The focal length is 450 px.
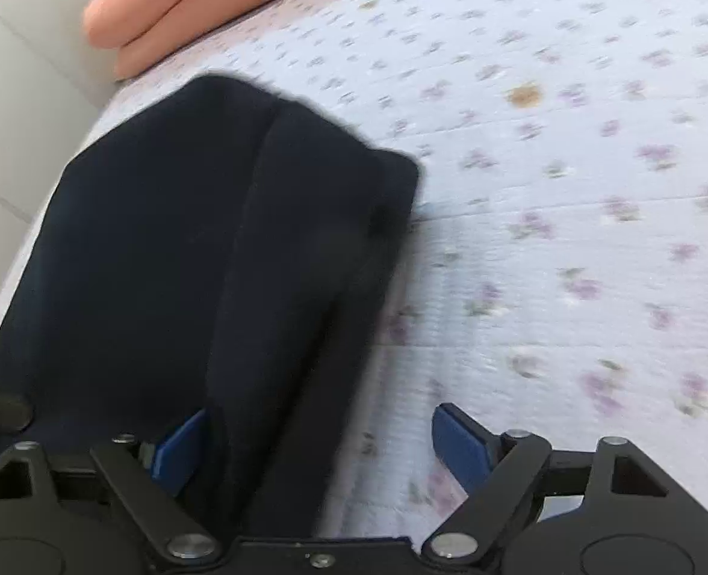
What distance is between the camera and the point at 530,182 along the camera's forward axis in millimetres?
179

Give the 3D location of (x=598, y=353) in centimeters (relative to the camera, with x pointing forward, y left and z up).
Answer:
(13.2, -8.3, -2.2)

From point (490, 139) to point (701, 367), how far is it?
0.467 ft

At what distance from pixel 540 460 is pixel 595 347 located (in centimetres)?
7.4

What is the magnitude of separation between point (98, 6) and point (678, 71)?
81.4 cm

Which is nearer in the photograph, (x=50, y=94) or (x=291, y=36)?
(x=291, y=36)

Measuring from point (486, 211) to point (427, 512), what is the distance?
123mm

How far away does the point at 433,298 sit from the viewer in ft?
0.578

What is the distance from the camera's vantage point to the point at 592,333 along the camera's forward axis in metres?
0.136

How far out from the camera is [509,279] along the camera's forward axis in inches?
6.42

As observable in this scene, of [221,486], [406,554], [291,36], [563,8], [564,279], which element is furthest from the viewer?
[291,36]

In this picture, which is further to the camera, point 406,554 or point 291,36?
point 291,36

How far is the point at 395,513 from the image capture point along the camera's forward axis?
0.460 ft

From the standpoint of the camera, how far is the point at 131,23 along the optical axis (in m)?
0.567

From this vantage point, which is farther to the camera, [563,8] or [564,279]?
[563,8]

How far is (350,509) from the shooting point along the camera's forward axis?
147 mm

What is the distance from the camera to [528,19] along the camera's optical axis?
23.6 centimetres

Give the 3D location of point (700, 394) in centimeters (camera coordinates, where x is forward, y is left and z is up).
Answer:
(10.6, -11.1, -3.2)

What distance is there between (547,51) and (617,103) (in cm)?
6.4

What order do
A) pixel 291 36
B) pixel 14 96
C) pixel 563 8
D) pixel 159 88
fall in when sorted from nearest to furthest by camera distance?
pixel 563 8
pixel 291 36
pixel 159 88
pixel 14 96

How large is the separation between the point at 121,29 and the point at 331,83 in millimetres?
543

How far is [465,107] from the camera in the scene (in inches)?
8.74

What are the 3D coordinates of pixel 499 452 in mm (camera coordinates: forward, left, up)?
(90, -33, -36)
